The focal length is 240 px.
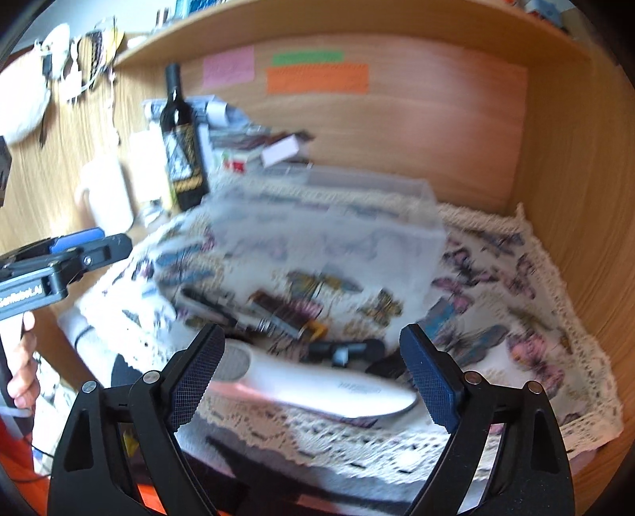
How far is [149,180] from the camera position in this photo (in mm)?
420

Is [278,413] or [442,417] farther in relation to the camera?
[278,413]

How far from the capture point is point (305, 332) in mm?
190

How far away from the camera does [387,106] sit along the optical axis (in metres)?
0.37

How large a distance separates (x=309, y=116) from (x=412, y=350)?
1.543ft

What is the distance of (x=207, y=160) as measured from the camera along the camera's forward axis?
0.40 metres

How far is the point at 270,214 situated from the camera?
376mm

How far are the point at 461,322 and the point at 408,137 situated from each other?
35.1 centimetres

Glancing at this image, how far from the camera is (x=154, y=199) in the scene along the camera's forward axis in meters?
0.45

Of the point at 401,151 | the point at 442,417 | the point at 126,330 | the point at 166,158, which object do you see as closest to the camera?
the point at 442,417

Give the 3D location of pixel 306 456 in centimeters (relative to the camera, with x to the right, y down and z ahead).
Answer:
(-0.3, 11.7, 11.4)

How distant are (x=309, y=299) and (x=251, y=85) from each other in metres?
0.47

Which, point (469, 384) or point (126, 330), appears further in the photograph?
point (126, 330)

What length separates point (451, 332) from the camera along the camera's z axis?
19.3 centimetres

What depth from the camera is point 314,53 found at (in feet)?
1.11

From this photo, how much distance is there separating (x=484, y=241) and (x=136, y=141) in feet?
2.20

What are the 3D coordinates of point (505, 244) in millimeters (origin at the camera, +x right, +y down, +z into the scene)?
(315, -31, 305)
